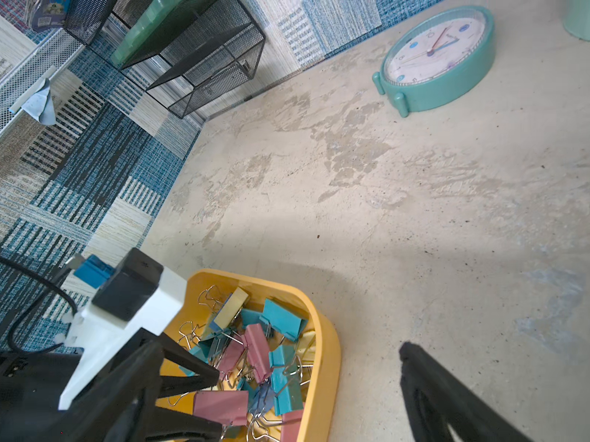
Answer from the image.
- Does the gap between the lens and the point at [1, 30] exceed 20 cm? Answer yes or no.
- Yes.
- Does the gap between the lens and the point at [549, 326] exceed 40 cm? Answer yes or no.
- No.
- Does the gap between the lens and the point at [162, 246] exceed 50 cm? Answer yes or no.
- Yes.
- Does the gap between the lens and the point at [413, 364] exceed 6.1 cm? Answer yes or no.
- Yes.
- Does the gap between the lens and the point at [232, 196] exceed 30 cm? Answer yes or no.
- Yes.
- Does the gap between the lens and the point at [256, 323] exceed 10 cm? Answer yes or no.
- Yes.
